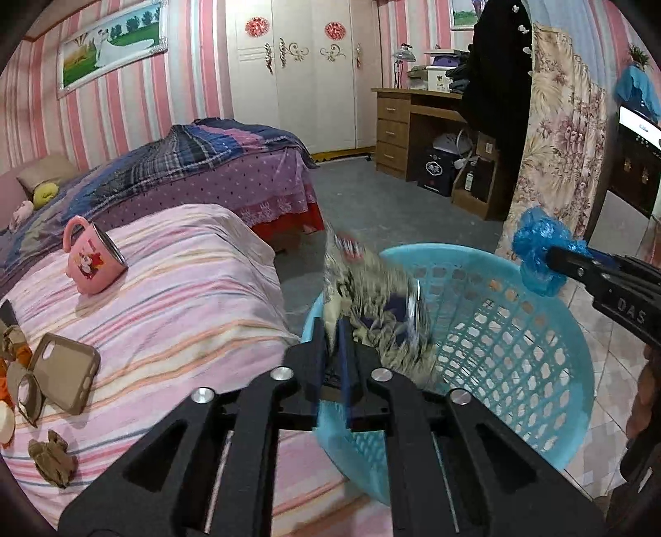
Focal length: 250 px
Operator: How much distance lies between point (333, 171) and point (158, 311), point to point, in m? Just the number.
Robot: 2.154
Operator: Find the depth of point (158, 311). Answer in m. Just the number.
Robot: 0.195
Operator: i need the depth for point (139, 286)
Answer in m. Just the number.
Robot: 0.225
Operator: Depth check: is point (333, 171) in front of point (210, 170) from the camera's point of view?
Robot: no
Operator: Determine whether point (495, 308) or point (393, 191) is closer to the camera.
Robot: point (495, 308)
Operator: What's the distance from my viewpoint to point (140, 103), in m? Just the number.
Robot: 1.635
Operator: What is the direct line distance between point (139, 286) and point (210, 170), in m? Just the number.
Robot: 0.631
Operator: How distant is point (140, 103) from point (495, 308), in m? Just the number.
Robot: 3.000
